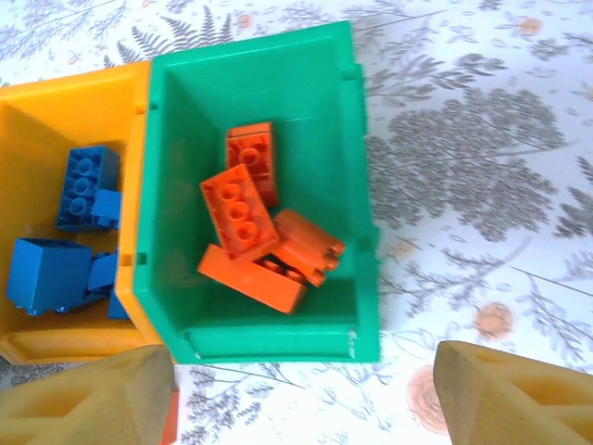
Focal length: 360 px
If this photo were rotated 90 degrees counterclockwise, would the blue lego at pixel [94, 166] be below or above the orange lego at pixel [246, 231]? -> Below.
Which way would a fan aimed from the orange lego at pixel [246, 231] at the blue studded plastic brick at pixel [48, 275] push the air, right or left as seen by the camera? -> Left.
